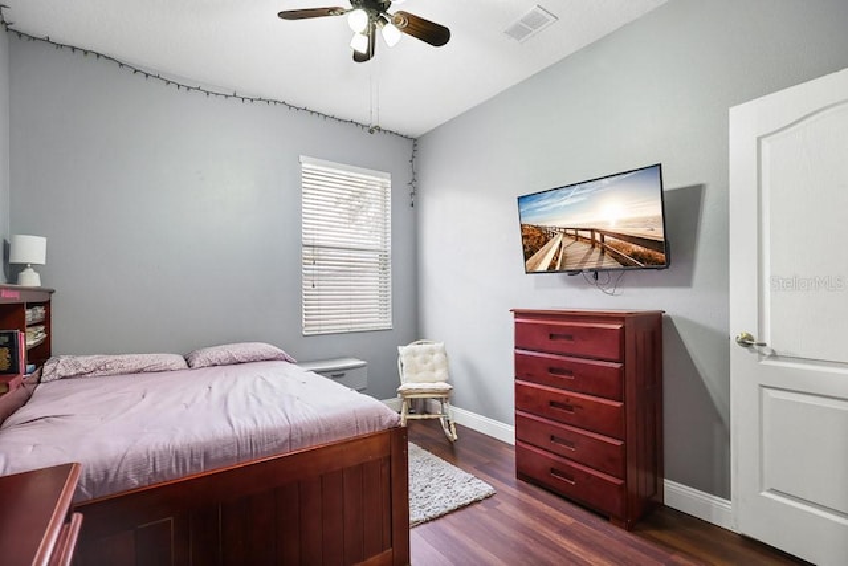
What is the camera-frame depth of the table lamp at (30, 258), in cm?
243.9
